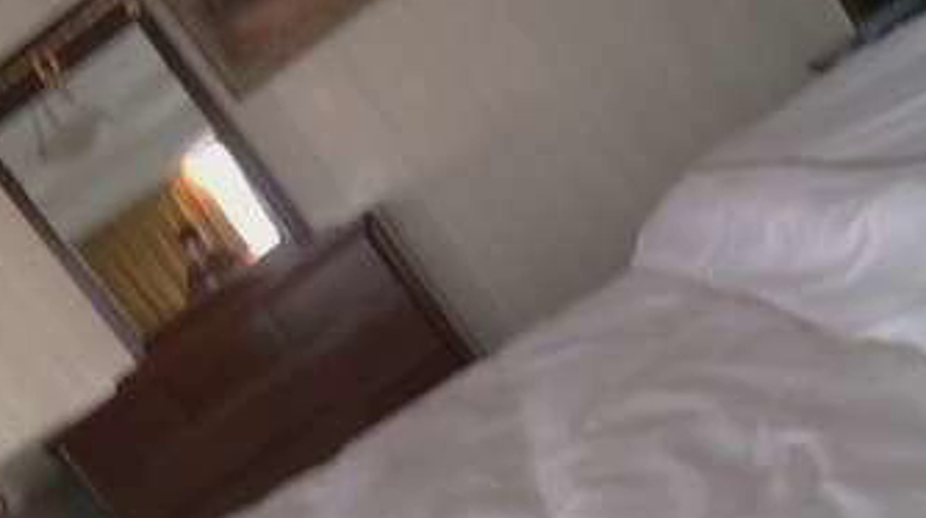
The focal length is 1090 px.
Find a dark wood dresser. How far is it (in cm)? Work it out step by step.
Location: (248, 394)
Edges: (94, 494), (416, 277)
Size in the image = √((416 - 94)² + (494 - 277)²) = 388 px
Real size ≈ 113.8 cm
Distance = focal length × real size / size in the image = 1090 × 113.8 / 388 = 319.7 cm
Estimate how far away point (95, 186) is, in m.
3.414
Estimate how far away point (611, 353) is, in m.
1.169
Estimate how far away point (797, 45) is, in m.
3.424
